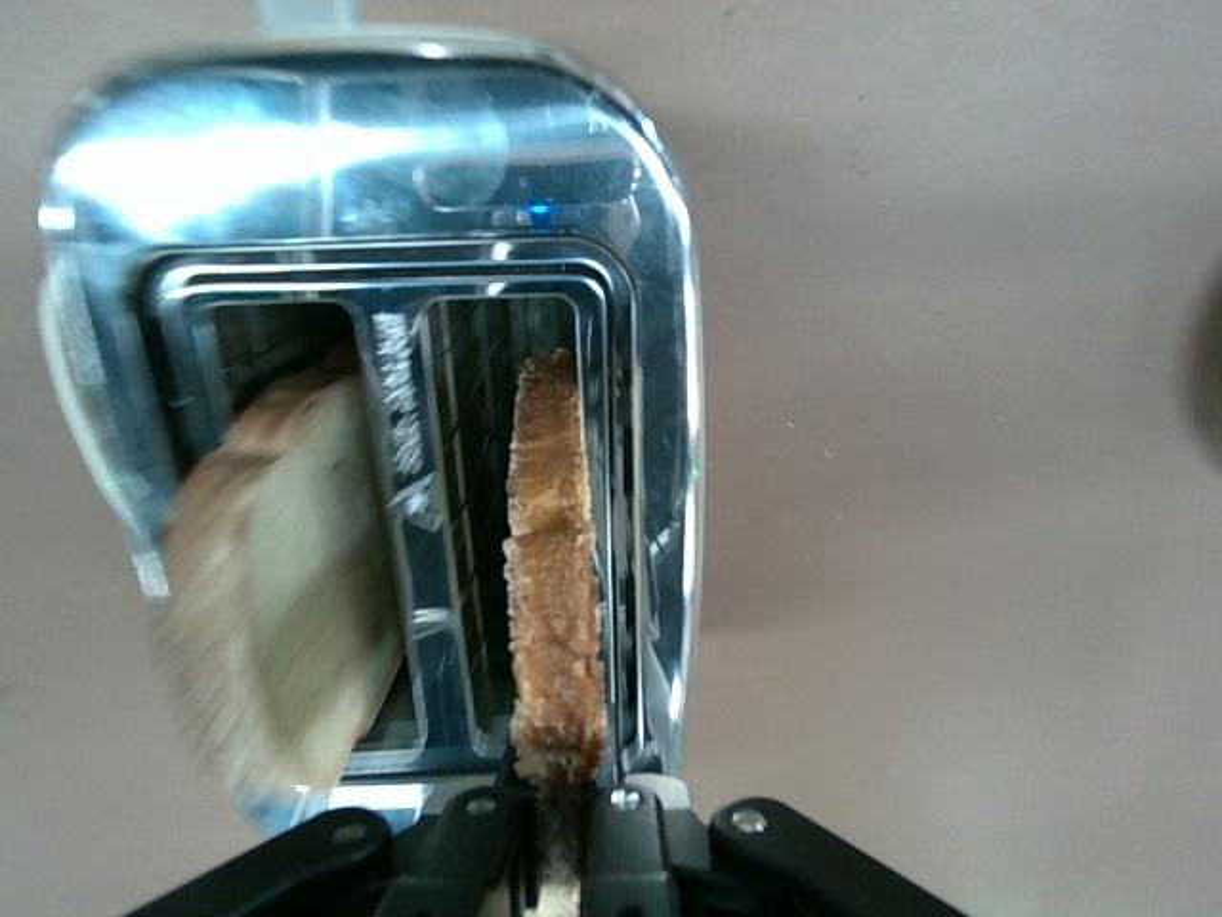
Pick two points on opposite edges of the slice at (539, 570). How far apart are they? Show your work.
Real size ≈ 1.5 cm
Edges: (507, 572), (593, 568)
Size in pixels = √((593 − 507)² + (572 − 568)²) = 86 px
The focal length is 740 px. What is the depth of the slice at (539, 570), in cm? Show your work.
Depth = focal length × real size ÷ size in pixels = 740 × 1.5 ÷ 86 = 12.9 cm
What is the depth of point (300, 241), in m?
0.165
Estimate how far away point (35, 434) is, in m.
0.362
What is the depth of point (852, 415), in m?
0.387
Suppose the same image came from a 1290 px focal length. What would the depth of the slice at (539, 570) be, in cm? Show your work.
Depth = focal length × real size ÷ size in pixels = 1290 × 1.5 ÷ 86 = 22.5 cm
